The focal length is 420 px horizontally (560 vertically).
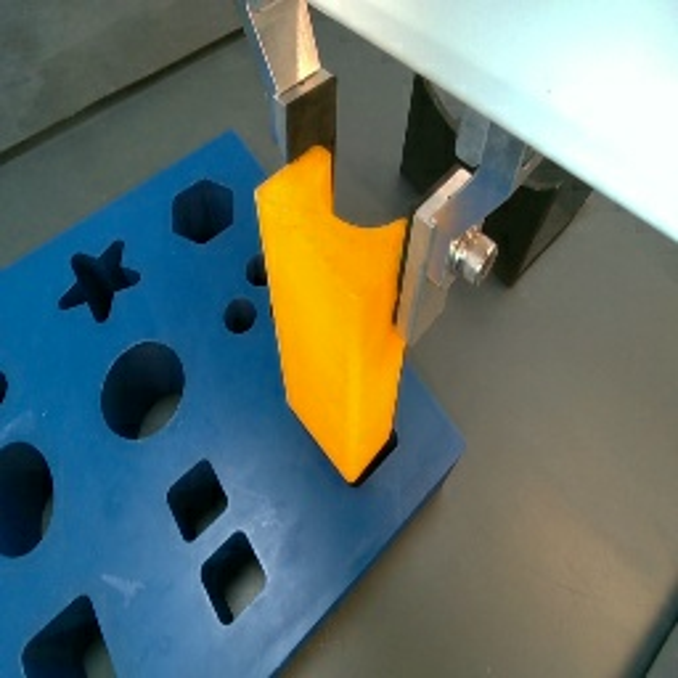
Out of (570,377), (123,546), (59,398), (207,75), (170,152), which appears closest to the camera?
(123,546)

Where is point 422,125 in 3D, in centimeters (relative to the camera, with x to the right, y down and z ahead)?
(6.9, -12.3, 31.3)

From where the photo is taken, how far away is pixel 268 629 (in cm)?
17.6

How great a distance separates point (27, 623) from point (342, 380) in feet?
0.522

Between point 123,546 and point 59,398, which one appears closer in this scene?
point 123,546

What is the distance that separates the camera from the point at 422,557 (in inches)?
9.25

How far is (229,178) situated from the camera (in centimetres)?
27.9

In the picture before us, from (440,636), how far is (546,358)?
158 millimetres

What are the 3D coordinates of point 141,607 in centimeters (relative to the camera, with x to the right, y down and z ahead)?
(-8.2, 8.7, 17.8)

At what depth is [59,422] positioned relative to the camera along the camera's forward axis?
0.210 metres

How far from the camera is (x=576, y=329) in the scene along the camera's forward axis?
29.7 cm

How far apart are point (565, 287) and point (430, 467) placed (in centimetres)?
18.4

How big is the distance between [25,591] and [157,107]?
12.62 inches

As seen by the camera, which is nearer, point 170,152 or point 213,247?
point 213,247

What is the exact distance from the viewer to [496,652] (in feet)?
0.711

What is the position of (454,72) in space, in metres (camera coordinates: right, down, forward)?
(0.024, -0.039, 0.079)

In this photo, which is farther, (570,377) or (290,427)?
(570,377)

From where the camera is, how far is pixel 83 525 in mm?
191

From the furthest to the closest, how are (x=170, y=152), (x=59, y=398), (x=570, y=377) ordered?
(x=170, y=152) → (x=570, y=377) → (x=59, y=398)

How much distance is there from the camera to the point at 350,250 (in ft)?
0.400

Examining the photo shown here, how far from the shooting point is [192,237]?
0.980 feet

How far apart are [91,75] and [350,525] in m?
0.375

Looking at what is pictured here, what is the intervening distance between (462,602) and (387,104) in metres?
0.322
